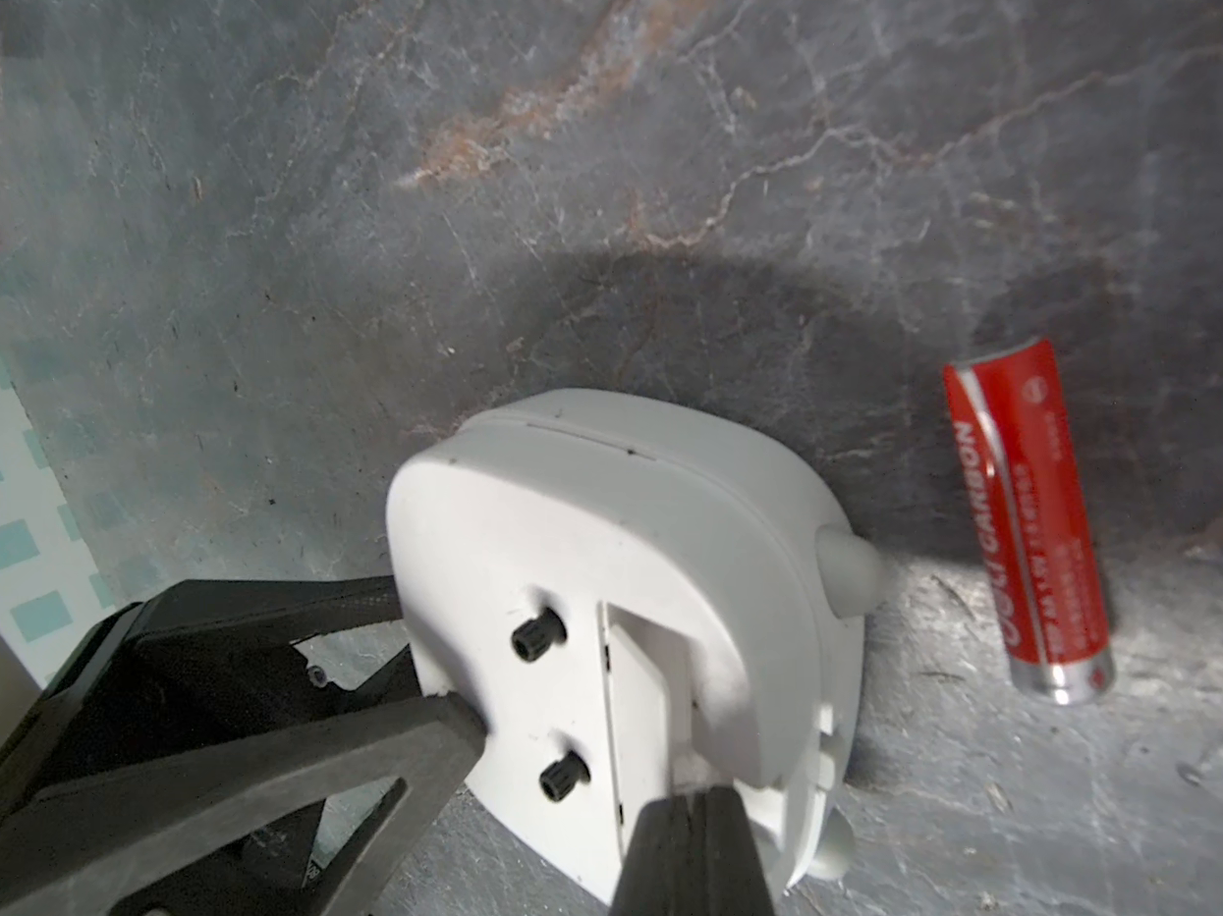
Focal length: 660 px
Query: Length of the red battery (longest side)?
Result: ~4.7 centimeters
